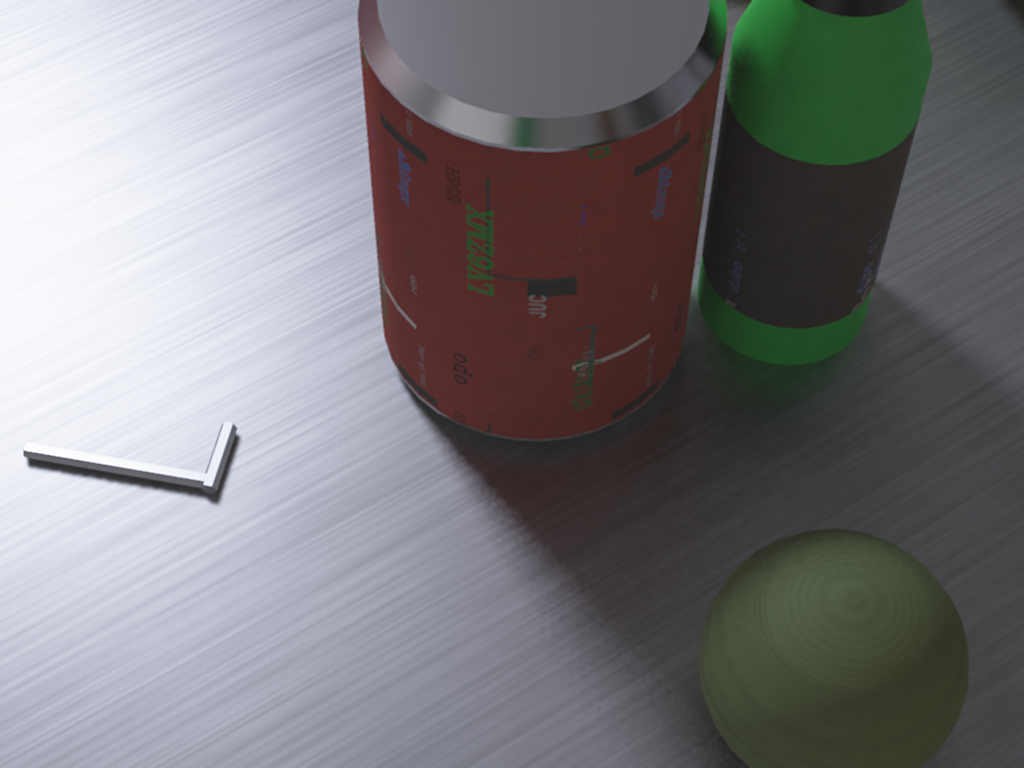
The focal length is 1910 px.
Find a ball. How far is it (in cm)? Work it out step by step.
Position in the image: (833, 655)
Endpoints: (700, 648), (967, 648)
Size in pixels = 967 - 700 = 267 px
Actual size: about 5.2 cm
Distance = focal length * actual size / size in pixels = 1910 * 5.2 / 267 = 37.2 cm
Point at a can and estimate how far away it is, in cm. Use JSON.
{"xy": [538, 199], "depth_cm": 37.4}
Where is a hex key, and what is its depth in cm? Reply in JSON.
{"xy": [145, 469], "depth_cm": 44.1}
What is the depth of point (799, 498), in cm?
44.2
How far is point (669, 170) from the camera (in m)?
0.382
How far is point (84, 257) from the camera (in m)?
0.480
